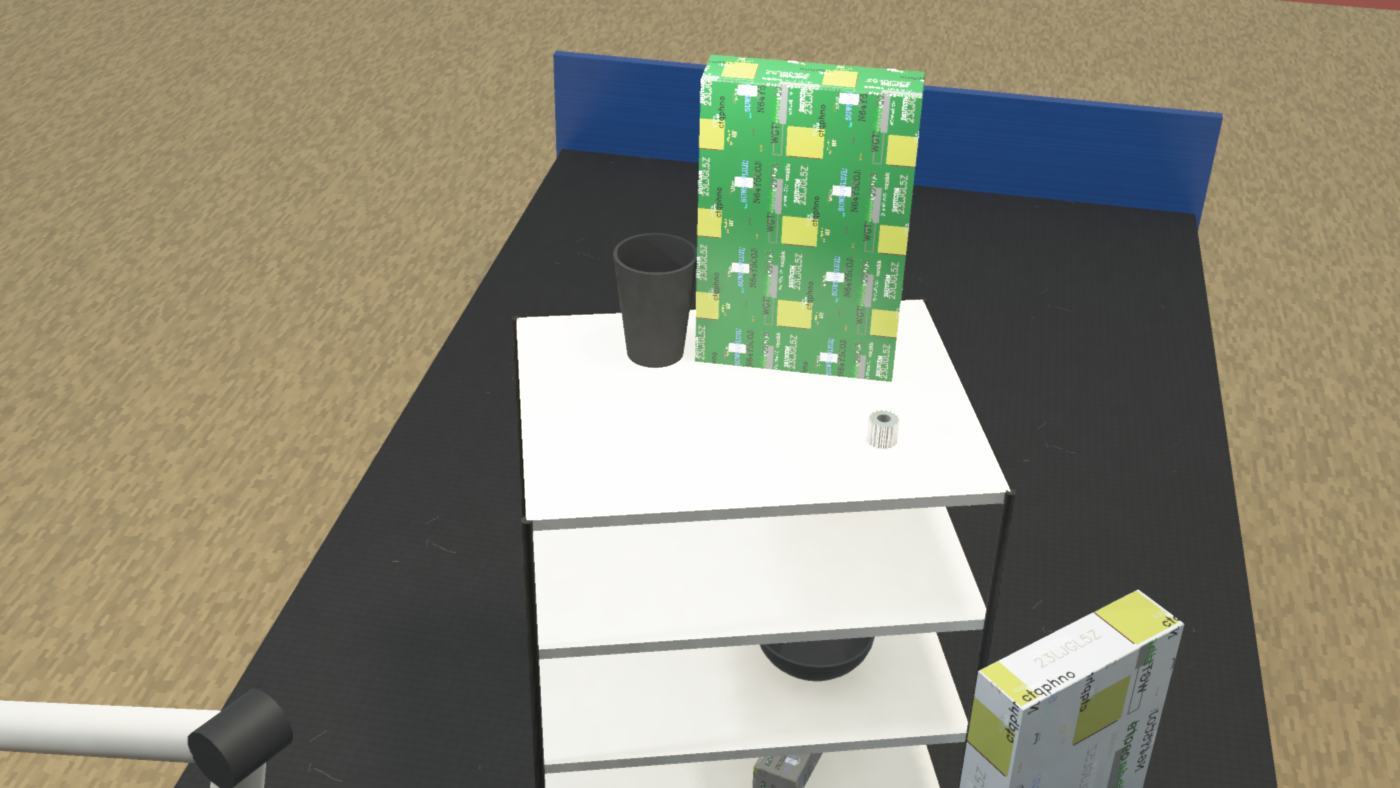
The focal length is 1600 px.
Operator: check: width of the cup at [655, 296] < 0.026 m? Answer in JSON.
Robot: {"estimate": false}
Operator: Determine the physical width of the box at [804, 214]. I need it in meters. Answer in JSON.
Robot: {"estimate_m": 0.18}
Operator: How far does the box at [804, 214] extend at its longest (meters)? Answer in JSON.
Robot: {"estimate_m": 0.29}
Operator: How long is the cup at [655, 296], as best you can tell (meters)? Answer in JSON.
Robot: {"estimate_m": 0.12}
